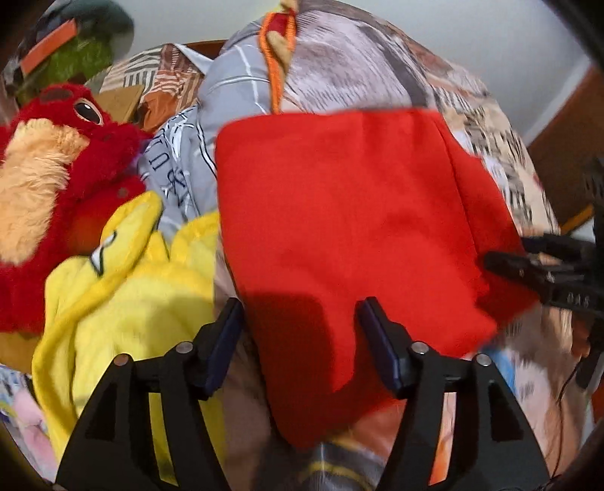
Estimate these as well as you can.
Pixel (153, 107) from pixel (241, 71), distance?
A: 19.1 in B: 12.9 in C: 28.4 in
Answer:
B
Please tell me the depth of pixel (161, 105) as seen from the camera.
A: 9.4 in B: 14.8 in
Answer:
B
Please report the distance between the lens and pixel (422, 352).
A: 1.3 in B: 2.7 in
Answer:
B
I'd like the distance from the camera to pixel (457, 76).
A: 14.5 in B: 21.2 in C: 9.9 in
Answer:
A
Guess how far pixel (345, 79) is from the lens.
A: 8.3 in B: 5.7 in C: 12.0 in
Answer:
A
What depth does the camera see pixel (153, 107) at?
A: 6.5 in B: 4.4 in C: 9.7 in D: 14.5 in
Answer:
D
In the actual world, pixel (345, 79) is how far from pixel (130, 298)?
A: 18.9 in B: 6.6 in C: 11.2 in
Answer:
C
